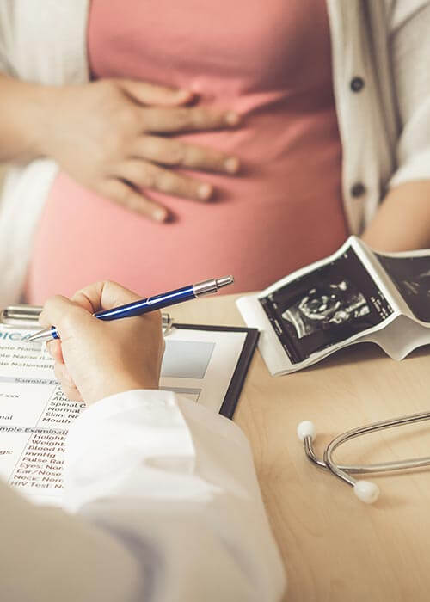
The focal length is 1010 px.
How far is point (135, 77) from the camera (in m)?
0.855
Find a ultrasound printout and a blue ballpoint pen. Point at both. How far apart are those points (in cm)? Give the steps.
Ultrasound printout: pixel (325, 306), depth ≈ 68.0 cm
Blue ballpoint pen: pixel (148, 304), depth ≈ 61.8 cm
Difference across the image ≈ 11.5 cm
Depth difference = 68.0 − 61.8 = 6.2 cm
Total distance = √(difference across the image² + depth difference²) = √(11.5² + 6.2²) = 13.1 cm
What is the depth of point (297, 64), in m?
0.817
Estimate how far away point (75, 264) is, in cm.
84.1
